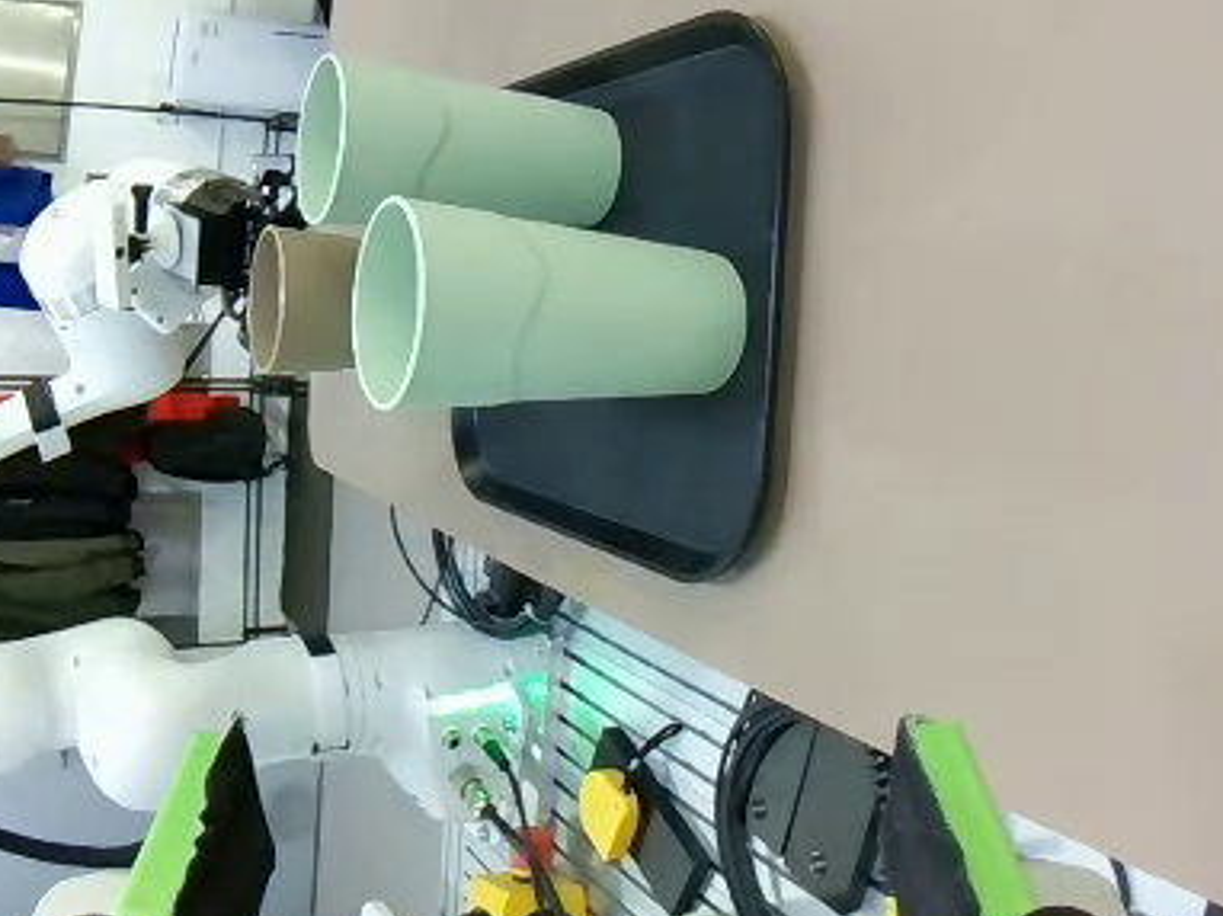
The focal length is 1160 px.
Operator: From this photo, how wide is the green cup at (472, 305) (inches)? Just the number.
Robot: 2.8
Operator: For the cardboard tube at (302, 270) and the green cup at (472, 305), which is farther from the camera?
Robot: cardboard tube
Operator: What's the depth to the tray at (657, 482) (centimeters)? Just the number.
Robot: 57.5
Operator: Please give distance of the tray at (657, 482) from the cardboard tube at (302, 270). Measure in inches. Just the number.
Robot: 8.8
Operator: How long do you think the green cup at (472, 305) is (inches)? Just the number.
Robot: 6.8
